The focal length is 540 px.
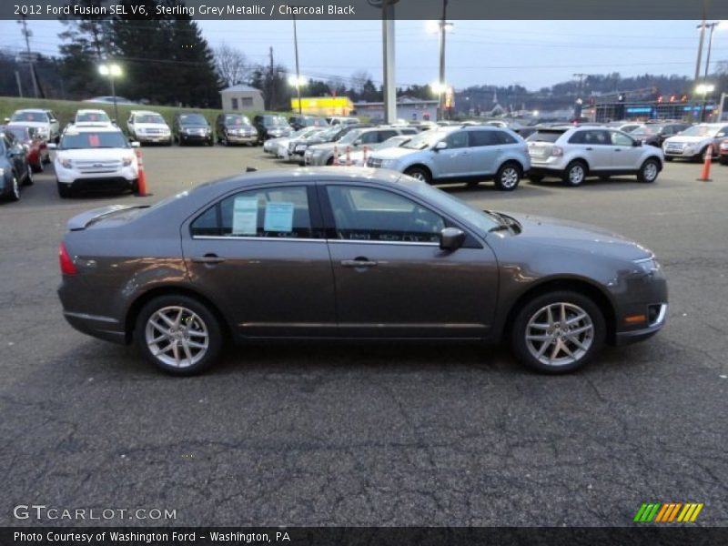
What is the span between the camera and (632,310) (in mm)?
3885

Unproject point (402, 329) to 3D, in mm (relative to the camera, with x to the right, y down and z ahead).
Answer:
(281, 413, 3895)

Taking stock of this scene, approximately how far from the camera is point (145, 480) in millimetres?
2840

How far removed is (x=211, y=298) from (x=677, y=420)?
3.18 m

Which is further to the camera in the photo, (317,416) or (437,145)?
(437,145)

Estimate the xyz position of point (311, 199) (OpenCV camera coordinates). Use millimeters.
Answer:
(-383, -536, 3922)

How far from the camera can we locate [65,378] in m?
4.01

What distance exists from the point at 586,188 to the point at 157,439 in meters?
14.1

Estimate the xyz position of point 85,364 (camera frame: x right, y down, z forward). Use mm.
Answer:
(-2201, 724, 4246)

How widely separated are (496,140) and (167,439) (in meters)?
12.8

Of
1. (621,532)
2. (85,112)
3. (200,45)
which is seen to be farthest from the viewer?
(200,45)

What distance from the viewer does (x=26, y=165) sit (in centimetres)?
1434

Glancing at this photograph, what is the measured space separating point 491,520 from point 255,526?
1115 millimetres

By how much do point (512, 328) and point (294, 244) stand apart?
1.71 metres

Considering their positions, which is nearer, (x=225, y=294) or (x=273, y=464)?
(x=273, y=464)

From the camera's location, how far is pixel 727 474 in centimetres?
281

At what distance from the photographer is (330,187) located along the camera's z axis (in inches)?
155

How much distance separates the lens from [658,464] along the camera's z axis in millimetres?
2904

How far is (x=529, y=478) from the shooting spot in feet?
9.26

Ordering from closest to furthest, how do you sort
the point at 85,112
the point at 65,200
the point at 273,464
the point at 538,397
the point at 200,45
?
the point at 273,464, the point at 538,397, the point at 65,200, the point at 85,112, the point at 200,45

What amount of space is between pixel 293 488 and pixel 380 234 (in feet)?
6.01

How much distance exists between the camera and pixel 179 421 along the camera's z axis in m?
3.40
